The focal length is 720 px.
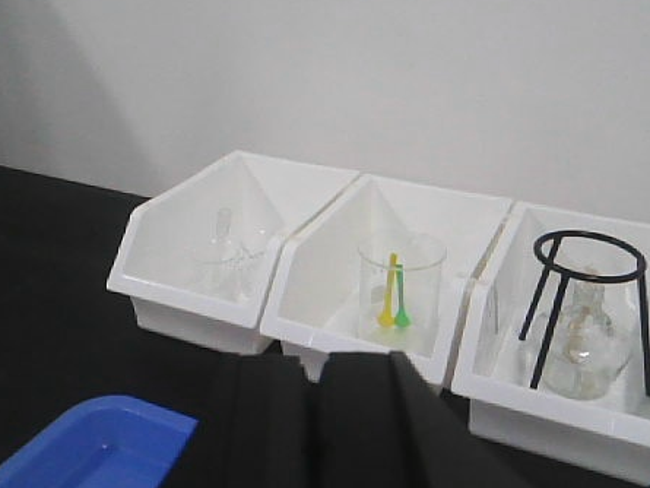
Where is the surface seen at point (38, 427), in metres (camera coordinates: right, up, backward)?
(-0.224, -0.143, -0.571)

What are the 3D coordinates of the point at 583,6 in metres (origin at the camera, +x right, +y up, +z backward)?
(0.238, 0.219, -0.663)

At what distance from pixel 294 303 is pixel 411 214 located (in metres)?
0.194

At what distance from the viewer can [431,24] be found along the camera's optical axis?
2.380 ft

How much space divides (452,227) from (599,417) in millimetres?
275

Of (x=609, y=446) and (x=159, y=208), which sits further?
(x=159, y=208)

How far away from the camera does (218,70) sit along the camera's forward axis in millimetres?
852

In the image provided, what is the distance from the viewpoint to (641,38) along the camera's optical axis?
0.654 meters

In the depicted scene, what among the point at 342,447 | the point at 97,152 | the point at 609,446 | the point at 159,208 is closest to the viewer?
the point at 342,447

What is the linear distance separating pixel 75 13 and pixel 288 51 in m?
0.306

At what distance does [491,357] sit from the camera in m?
0.609

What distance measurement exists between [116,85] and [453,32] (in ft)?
1.476

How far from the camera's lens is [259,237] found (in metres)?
0.811

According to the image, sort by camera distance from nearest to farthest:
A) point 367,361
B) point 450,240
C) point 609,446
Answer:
point 367,361, point 609,446, point 450,240

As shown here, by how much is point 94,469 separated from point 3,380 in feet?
0.500

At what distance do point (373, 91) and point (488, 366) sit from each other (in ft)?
1.095

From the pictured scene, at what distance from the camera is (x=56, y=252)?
0.830m

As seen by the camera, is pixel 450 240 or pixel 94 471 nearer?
pixel 94 471

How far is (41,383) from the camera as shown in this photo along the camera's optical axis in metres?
0.619

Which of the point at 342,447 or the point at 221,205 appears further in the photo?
the point at 221,205

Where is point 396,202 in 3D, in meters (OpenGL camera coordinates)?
(0.074, 0.043, -0.747)

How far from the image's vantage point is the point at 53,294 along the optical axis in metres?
0.746

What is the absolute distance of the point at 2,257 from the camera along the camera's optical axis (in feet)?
2.671
